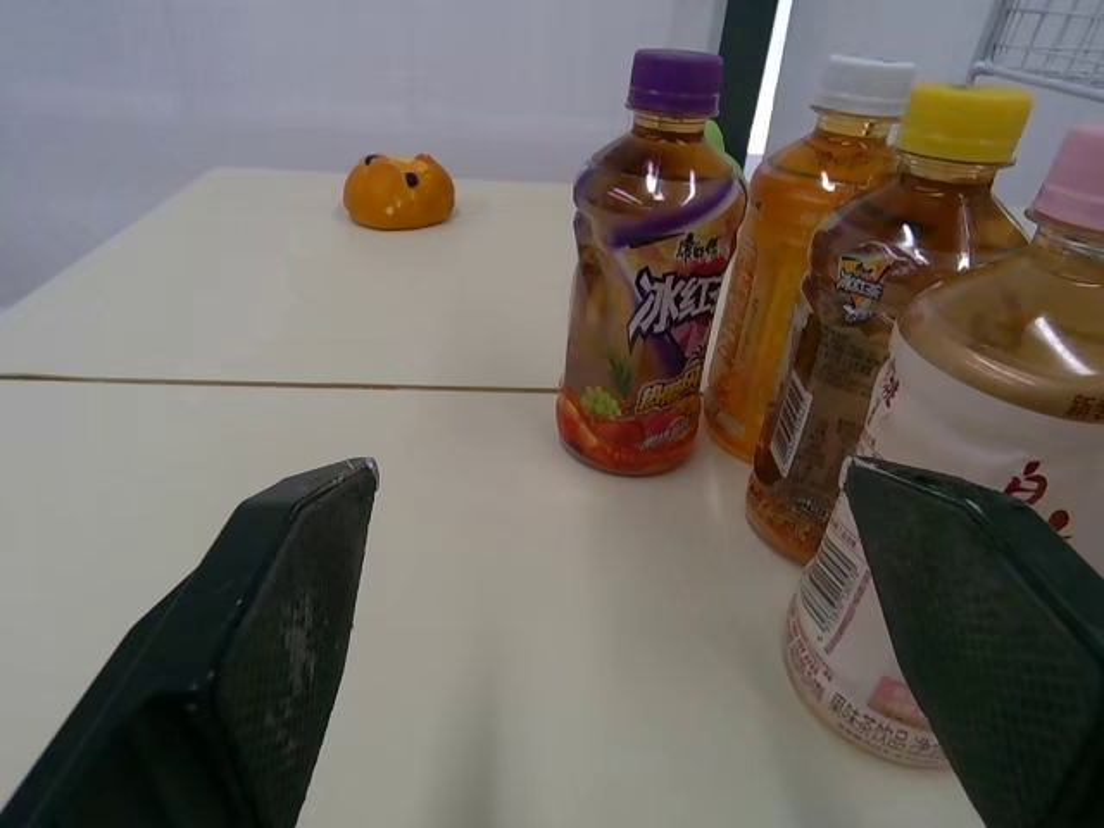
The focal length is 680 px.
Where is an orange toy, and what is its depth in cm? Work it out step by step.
Pixel: (397, 190)
Edges: (342, 192), (454, 192)
Size in pixels = 454 - 342 = 112 px
Physical size ~ 8.4 cm
Distance from the camera = focal length * physical size / size in pixels = 680 * 8.4 / 112 = 51.0 cm
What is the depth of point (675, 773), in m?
0.176
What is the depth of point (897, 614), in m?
0.087
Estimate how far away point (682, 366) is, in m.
0.251
